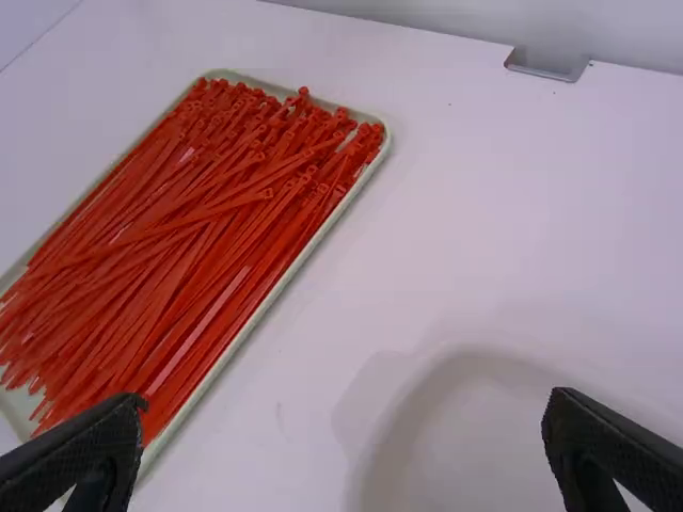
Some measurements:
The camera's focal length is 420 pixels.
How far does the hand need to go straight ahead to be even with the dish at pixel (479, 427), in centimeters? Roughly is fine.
Around 11cm
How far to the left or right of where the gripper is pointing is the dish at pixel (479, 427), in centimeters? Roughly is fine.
8cm right
